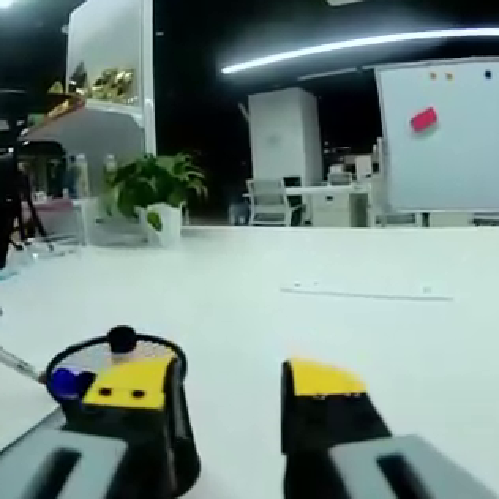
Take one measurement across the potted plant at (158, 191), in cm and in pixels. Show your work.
True span ≈ 28.5 cm
Edges: (132, 219), (190, 158)
Span in the image = √((190 − 132)² + (219 − 158)²) = 84 px
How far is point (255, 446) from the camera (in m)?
0.204
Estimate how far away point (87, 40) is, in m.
1.594
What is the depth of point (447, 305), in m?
0.397
